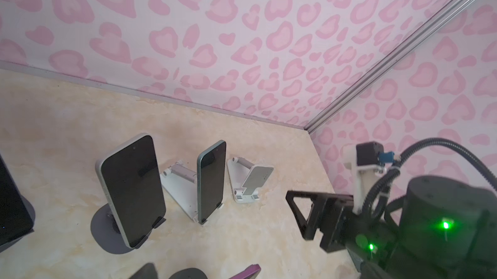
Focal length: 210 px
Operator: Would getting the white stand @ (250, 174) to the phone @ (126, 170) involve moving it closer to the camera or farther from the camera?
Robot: closer
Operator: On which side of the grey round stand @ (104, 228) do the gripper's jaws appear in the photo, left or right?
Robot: right
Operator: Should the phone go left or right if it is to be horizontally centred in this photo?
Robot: right
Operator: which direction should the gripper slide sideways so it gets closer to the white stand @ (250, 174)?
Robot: left
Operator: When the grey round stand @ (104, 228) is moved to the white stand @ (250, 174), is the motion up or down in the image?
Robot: up
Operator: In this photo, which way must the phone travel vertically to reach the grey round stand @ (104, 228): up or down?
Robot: down
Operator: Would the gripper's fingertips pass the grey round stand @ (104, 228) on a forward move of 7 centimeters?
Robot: no
